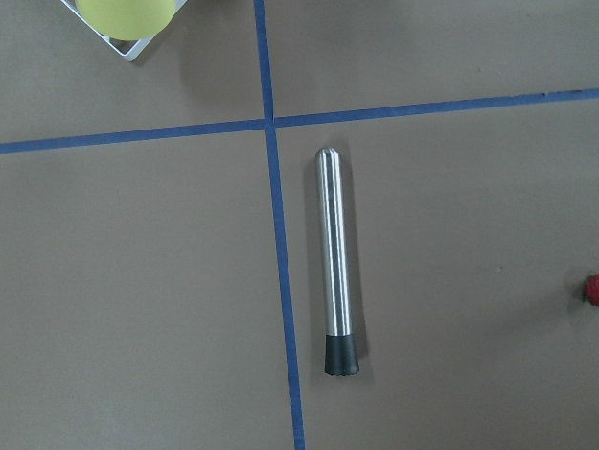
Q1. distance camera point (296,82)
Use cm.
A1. Looks like 42.8cm.

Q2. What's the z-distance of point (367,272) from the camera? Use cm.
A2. Somewhere near 42.4cm.

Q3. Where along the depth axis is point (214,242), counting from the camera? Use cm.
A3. Point (214,242) sits about 42.4cm away.

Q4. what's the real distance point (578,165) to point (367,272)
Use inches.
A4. I'd say 8.9in.

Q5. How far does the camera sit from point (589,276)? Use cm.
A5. About 42.4cm from the camera.

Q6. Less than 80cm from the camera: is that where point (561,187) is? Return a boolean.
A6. True

